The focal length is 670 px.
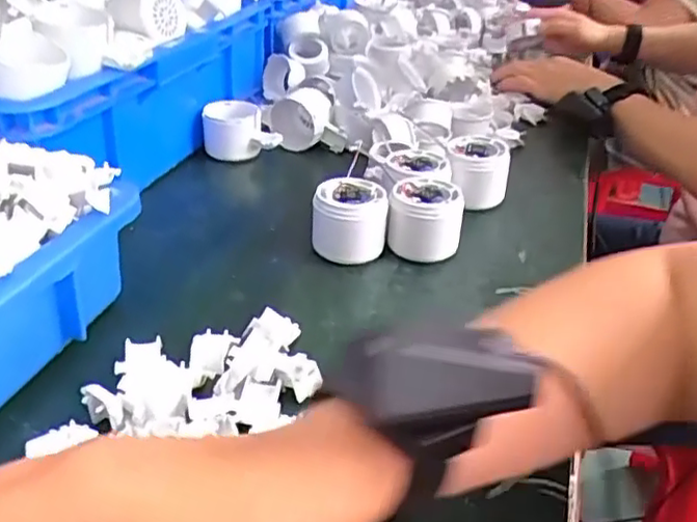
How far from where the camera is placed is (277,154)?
0.711m

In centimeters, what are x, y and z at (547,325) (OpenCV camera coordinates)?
(9.1, 3.0, 30.8)

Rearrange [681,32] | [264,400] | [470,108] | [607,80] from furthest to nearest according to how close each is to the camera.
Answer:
[681,32] > [607,80] > [470,108] > [264,400]

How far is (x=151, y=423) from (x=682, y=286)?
27.2cm

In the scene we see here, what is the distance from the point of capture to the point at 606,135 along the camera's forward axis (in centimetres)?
80.0

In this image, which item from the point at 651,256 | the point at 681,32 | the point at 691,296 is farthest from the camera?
the point at 681,32

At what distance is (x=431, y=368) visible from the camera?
0.220 meters

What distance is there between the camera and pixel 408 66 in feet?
2.612

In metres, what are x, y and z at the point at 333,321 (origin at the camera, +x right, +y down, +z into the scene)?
(-0.010, 0.041, 0.459)

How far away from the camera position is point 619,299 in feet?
1.008

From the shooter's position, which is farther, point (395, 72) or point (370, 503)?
point (395, 72)

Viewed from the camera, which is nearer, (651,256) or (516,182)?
(651,256)

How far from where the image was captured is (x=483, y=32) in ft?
4.044

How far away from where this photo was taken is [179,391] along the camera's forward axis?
1.221 feet

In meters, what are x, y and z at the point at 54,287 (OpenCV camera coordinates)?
(-0.171, 0.016, 0.391)

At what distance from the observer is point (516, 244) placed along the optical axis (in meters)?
0.573

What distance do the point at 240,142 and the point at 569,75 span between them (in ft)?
1.522

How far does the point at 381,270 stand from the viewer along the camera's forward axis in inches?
20.54

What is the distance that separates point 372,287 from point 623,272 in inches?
8.34

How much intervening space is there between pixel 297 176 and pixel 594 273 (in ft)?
1.446

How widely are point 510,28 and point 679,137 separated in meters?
0.470

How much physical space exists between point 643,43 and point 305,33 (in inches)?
21.74

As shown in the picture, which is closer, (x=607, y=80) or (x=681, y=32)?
(x=607, y=80)
